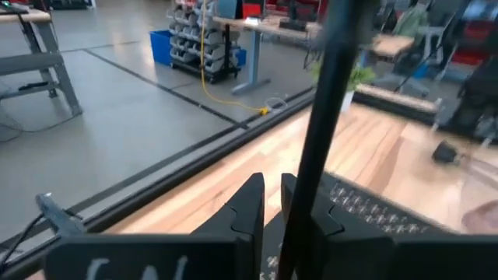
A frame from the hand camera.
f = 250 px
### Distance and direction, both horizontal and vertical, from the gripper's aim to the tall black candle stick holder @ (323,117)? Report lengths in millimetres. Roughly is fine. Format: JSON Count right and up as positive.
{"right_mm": 7, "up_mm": 41}

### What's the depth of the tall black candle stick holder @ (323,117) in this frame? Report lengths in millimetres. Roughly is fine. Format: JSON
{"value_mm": 59}

